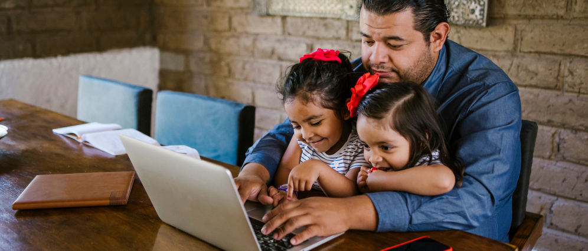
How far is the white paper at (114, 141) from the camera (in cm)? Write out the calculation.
Edge pixels: (81, 136), (159, 145)
True span ≈ 27.5 cm
Apparent span = √((159 - 81)² + (145 - 136)²) = 79 px
Focal length ≈ 460 px
Depth = focal length × true span / apparent span = 460 × 27.5 / 79 = 160.1 cm
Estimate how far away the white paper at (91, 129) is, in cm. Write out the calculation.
Edge pixels: (52, 131), (122, 128)
True span ≈ 26.4 cm
Apparent span = √((122 - 52)² + (131 - 128)²) = 70 px
Depth = focal length × true span / apparent span = 460 × 26.4 / 70 = 173.5 cm
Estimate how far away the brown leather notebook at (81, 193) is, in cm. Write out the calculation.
Edge pixels: (19, 194), (131, 189)
True span ≈ 27.9 cm
Apparent span = √((131 - 19)² + (194 - 189)²) = 112 px
Depth = focal length × true span / apparent span = 460 × 27.9 / 112 = 114.6 cm
